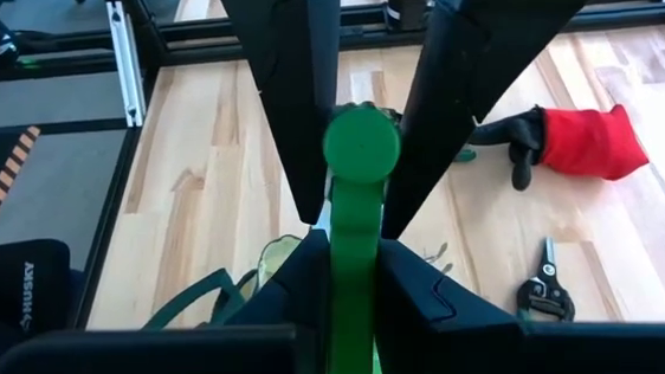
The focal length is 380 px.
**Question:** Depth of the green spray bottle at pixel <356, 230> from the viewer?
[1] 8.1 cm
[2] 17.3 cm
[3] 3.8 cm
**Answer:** [1]

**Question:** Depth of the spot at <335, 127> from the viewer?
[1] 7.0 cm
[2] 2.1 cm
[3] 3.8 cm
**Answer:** [1]

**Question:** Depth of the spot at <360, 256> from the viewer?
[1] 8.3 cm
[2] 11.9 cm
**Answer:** [1]

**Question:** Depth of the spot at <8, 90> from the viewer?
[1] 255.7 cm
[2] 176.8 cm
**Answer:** [2]

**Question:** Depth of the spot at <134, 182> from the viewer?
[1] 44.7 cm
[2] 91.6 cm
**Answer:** [1]

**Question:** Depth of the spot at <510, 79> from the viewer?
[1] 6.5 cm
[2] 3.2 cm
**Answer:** [1]

